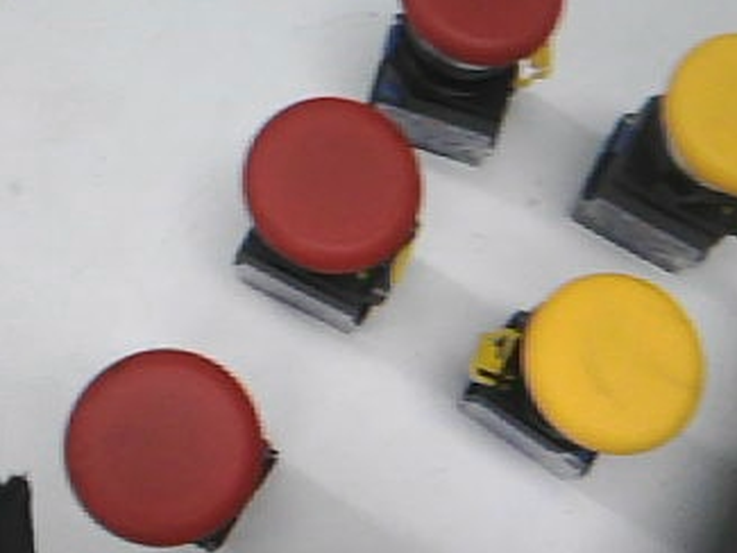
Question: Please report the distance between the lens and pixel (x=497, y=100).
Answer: Approximately 28.5 cm.

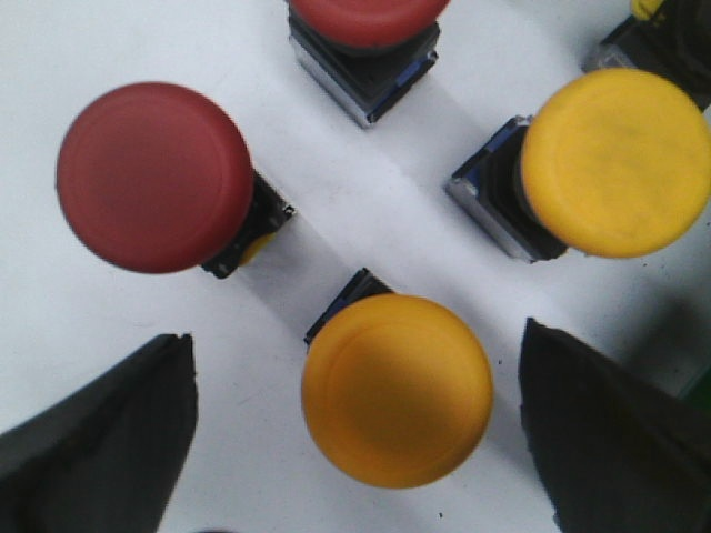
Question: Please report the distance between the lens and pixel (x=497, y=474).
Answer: Approximately 18.3 cm.

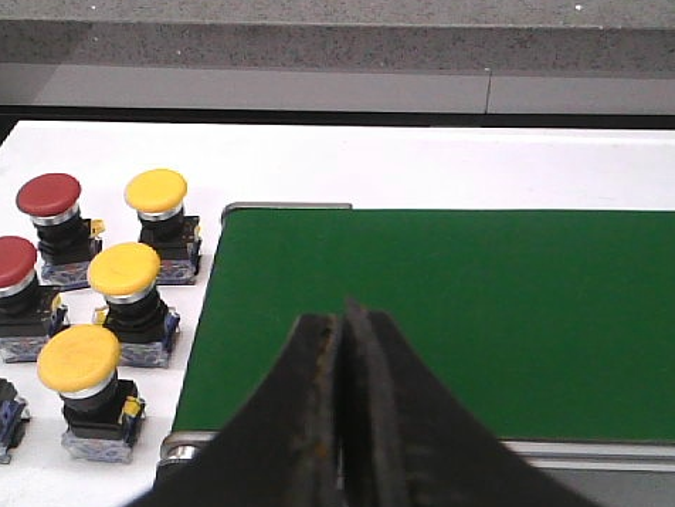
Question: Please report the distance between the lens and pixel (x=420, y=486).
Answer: Approximately 6.8 cm.

